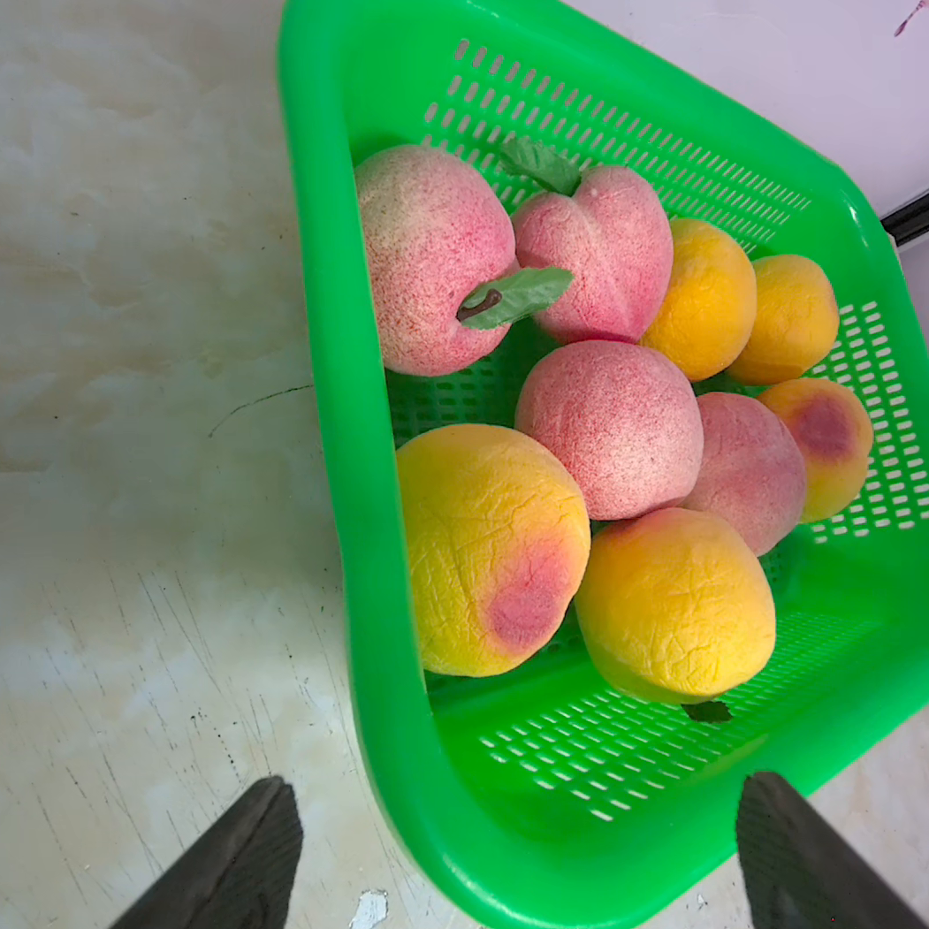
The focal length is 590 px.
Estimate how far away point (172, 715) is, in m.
0.17
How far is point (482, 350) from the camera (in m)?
0.21
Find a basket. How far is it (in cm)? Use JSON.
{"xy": [560, 793], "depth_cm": 17.1}
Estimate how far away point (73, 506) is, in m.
0.17
